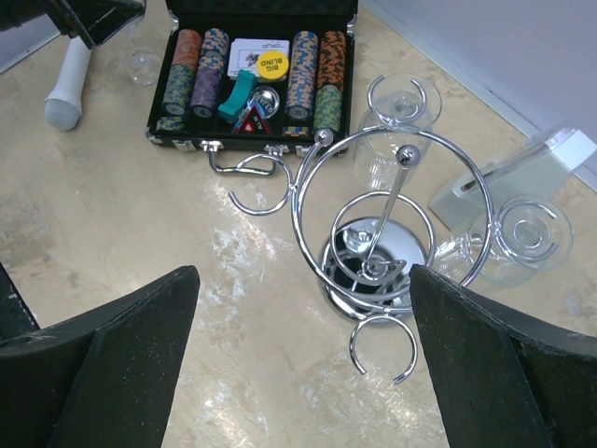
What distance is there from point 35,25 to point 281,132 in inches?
20.12

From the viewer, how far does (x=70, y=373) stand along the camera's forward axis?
0.07 meters

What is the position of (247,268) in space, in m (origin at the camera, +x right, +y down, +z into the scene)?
(-0.080, 0.053, 0.504)

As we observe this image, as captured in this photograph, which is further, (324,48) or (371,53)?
(371,53)

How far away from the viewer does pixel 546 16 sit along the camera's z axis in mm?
446

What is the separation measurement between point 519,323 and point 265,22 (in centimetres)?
61.9

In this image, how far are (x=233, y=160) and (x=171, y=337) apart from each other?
1.498ft

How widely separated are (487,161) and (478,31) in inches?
7.58

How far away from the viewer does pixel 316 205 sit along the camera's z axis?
525 millimetres

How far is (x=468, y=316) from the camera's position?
0.313ft

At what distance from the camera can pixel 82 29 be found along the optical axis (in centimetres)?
42.1

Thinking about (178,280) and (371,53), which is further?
(371,53)

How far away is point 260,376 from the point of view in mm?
463

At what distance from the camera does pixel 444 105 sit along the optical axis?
0.56 meters

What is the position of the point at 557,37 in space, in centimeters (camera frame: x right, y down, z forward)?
(31.4, -24.0, 45.3)

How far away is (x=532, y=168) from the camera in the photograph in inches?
13.29

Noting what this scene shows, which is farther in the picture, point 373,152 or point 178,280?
point 373,152

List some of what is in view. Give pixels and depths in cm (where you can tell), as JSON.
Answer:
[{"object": "rack", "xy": [392, 201], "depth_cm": 26.6}, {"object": "clear acrylic stand", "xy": [522, 177]}]
